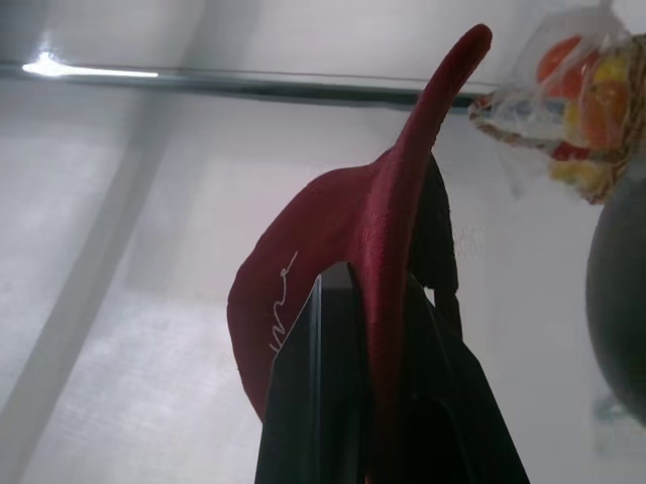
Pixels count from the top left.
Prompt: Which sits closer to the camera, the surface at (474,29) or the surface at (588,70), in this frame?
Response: Looks like the surface at (474,29).

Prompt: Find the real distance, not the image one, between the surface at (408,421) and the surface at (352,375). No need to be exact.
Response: Roughly 1 centimeter in a straight line.

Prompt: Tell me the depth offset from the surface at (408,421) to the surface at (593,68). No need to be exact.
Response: That's about 40 centimeters.

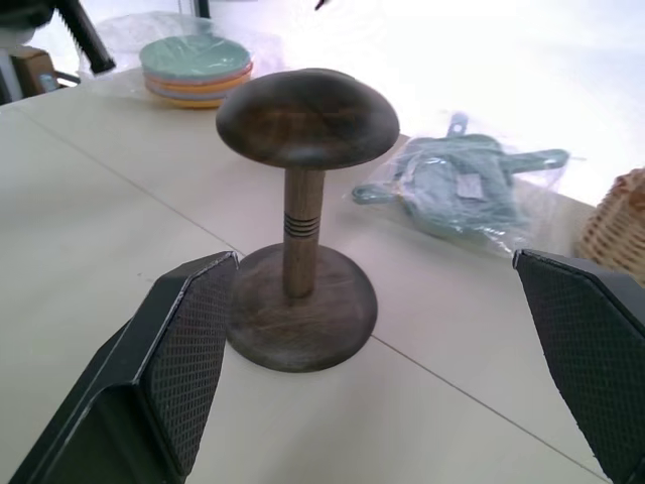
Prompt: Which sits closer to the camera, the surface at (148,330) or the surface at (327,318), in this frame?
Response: Looks like the surface at (148,330).

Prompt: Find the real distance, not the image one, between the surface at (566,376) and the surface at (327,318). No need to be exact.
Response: Roughly 29 centimeters in a straight line.

